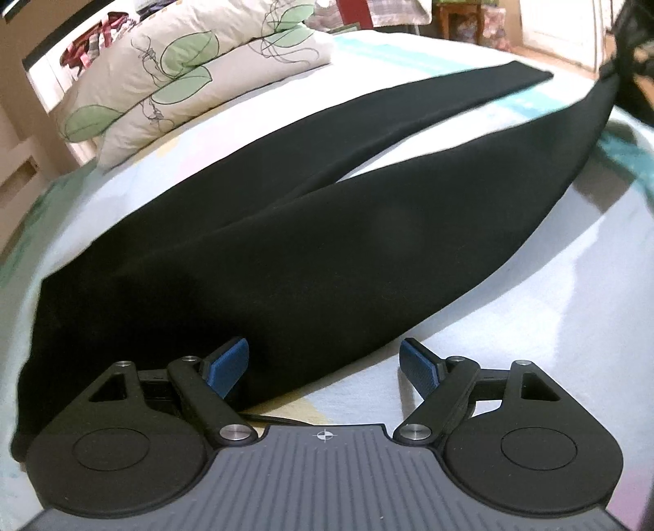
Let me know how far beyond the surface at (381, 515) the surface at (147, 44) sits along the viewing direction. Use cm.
36.3 cm
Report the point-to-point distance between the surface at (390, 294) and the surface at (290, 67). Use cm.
59.5 cm
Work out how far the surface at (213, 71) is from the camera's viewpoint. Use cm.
49.6 cm
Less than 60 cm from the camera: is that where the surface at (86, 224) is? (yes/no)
yes
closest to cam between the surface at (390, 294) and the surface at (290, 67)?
the surface at (390, 294)
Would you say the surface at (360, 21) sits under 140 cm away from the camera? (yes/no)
yes
